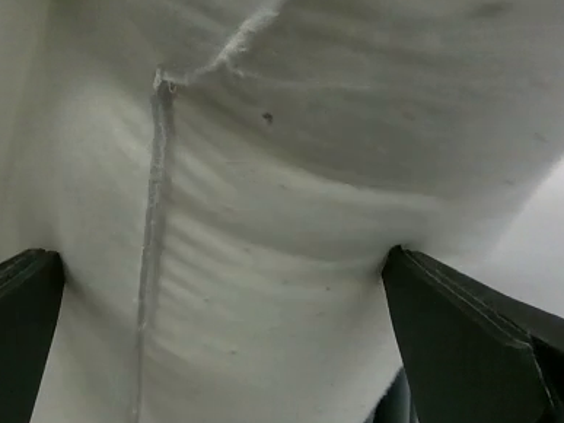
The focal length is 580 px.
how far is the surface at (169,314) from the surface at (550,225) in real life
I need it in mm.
522 mm
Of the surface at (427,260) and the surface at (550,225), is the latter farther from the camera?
yep
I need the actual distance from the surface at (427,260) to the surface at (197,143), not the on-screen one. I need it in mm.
58 mm
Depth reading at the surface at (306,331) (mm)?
150 mm
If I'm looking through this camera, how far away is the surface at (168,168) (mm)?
122 mm
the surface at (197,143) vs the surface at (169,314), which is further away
the surface at (169,314)
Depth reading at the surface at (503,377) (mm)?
91 mm
